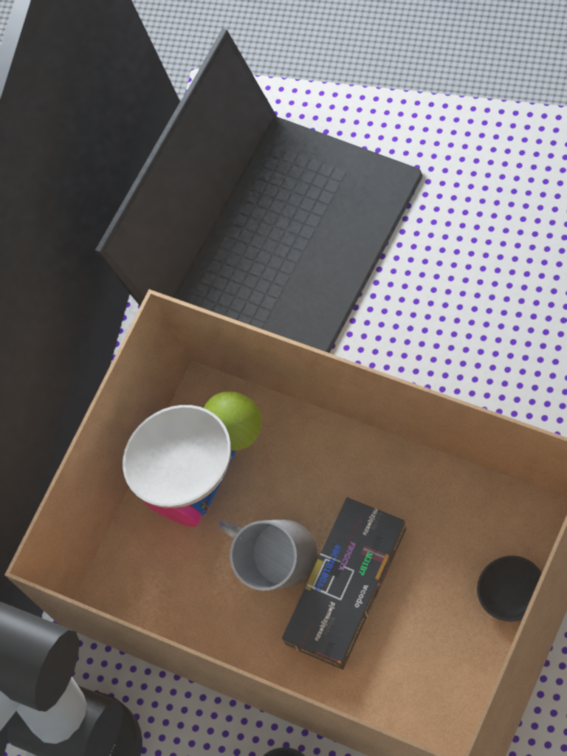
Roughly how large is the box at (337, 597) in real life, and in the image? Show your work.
Physical size: about 20.2 cm
Edges: (311, 656), (377, 510)
Apparent size = sqrt((377 - 311)^2 + (656 - 510)^2) = 160 px
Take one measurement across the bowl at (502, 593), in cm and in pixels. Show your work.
Physical size: about 8.3 cm
Edges: (492, 617), (518, 556)
Apparent size = sqrt((518 - 492)^2 + (617 - 556)^2) = 66 px
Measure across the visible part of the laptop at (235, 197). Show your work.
Physical size: about 34.2 cm
Edges: (153, 150), (370, 274)
Apparent size = sqrt((370 - 153)^2 + (274 - 150)^2) = 250 px
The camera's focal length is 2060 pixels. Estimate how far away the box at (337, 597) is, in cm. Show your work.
Distance = focal length * physical size / apparent size = 2060 * 20.2 / 160 = 260.1 cm
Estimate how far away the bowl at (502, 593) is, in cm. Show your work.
Distance = focal length * physical size / apparent size = 2060 * 8.3 / 66 = 259.1 cm
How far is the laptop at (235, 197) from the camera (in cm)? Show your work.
Distance = focal length * physical size / apparent size = 2060 * 34.2 / 250 = 281.8 cm
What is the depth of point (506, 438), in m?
2.479
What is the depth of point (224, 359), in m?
2.698
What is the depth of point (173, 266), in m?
2.769
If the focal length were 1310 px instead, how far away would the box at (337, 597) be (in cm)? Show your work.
Distance = focal length * physical size / apparent size = 1310 * 20.2 / 160 = 165.4 cm
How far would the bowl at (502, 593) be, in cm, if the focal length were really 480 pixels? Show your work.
Distance = focal length * physical size / apparent size = 480 * 8.3 / 66 = 60.4 cm
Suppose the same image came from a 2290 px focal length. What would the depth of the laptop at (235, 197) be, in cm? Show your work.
Distance = focal length * physical size / apparent size = 2290 * 34.2 / 250 = 313.3 cm
